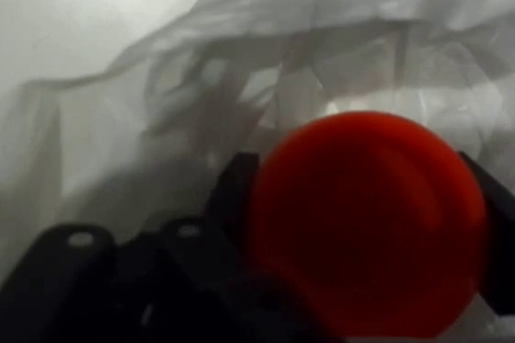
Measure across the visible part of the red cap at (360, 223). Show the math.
Real size ~ 5.0 cm
Edges: (248, 222), (486, 226)
Size in pixels = sqrt((486 - 248)**2 + (226 - 222)**2) = 238 px
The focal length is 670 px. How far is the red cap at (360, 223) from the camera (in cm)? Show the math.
Depth = focal length * real size / size in pixels = 670 * 5.0 / 238 = 14.1 cm
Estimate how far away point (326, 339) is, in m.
0.088
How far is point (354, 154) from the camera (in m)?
0.145
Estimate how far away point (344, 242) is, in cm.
14.4
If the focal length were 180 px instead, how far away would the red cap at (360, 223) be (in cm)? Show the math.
Depth = focal length * real size / size in pixels = 180 * 5.0 / 238 = 3.8 cm
